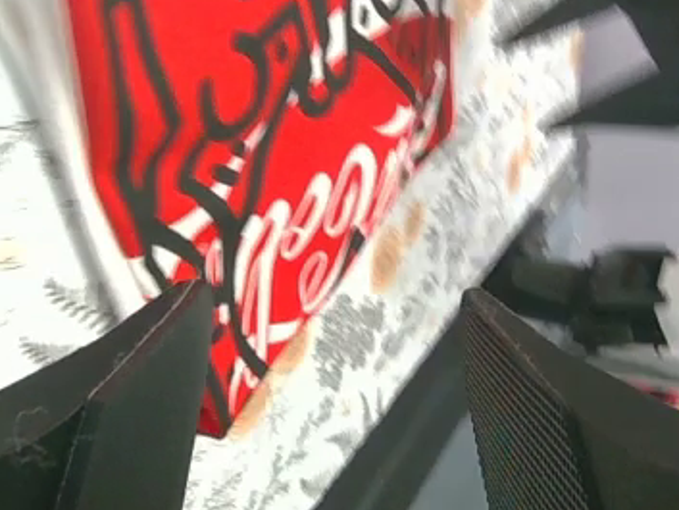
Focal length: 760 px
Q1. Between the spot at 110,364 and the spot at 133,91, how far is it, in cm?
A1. From the spot at 133,91 to the spot at 110,364 it is 14.5 centimeters.

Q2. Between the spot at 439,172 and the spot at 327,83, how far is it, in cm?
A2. From the spot at 327,83 to the spot at 439,172 it is 21.9 centimeters.

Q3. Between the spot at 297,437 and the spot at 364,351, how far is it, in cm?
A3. From the spot at 364,351 to the spot at 297,437 it is 7.7 centimeters.

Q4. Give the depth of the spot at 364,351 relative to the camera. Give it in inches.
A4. The z-distance from the camera to the spot at 364,351 is 18.4 inches.

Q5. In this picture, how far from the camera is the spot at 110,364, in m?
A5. The camera is separated from the spot at 110,364 by 0.100 meters.

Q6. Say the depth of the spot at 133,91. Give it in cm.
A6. The spot at 133,91 appears at a camera distance of 22.6 centimeters.

